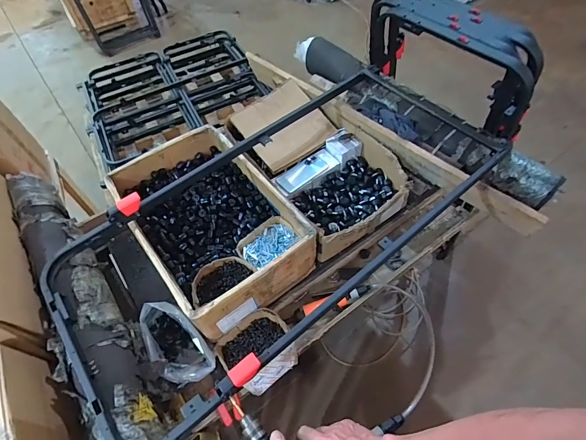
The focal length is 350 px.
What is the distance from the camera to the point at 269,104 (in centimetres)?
119.8

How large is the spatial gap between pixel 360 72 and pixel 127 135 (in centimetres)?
167.2

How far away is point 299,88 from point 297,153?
245mm

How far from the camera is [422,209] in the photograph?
3.734 feet

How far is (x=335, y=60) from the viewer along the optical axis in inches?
49.79

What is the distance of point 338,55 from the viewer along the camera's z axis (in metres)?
1.263

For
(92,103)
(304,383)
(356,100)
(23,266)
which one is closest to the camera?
(23,266)

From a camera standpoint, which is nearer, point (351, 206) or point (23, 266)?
point (23, 266)

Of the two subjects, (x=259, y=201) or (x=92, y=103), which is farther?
(x=92, y=103)

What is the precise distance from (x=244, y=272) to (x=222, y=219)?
19.2cm

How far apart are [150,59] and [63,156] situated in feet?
3.005

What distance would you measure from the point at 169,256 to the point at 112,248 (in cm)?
24.2

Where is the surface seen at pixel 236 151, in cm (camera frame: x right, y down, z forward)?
(-16.2, -19.5, 99.7)

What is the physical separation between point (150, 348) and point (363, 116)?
0.875 m

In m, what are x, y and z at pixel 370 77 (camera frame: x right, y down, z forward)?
(0.248, -0.453, 1.111)

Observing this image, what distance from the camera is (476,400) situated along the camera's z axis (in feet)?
4.746

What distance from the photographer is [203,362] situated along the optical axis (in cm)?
83.2

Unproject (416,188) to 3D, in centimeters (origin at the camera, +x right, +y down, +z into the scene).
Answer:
(39.3, -10.1, 110.7)

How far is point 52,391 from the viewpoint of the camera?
0.709 meters

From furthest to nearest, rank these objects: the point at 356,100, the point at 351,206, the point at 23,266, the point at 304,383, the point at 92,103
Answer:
the point at 92,103 > the point at 304,383 > the point at 356,100 > the point at 351,206 > the point at 23,266

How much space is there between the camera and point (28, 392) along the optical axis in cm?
65.4

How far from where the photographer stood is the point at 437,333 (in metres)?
1.564

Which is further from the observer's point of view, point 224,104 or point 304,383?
point 224,104
